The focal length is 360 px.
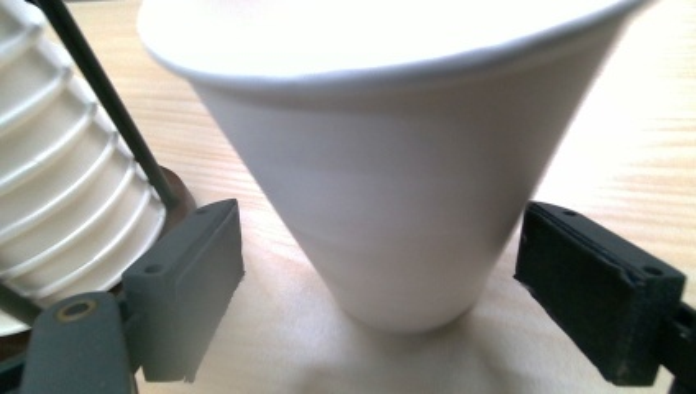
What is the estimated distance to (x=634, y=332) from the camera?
0.063 metres

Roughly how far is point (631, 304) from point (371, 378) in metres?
0.079

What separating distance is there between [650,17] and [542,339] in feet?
0.852

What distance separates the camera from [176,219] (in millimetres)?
164

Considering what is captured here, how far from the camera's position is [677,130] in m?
0.172

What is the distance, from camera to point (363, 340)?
0.125m

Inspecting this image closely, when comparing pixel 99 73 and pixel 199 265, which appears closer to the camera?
pixel 199 265

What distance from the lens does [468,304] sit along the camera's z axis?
0.399ft

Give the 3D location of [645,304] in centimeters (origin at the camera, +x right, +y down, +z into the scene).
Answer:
(5.2, 1.9, 6.2)

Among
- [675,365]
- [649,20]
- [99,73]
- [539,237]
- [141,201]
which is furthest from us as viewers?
[649,20]

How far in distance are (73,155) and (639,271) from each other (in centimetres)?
15.3

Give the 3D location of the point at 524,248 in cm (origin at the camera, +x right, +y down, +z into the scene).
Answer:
(4.5, 1.3, 9.0)

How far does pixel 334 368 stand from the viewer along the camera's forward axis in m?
0.120

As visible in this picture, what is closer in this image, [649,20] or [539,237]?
[539,237]

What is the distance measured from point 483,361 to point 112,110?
0.155 metres

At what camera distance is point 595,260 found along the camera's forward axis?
2.71 inches

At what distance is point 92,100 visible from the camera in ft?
0.413

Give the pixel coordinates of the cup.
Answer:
[394,189]
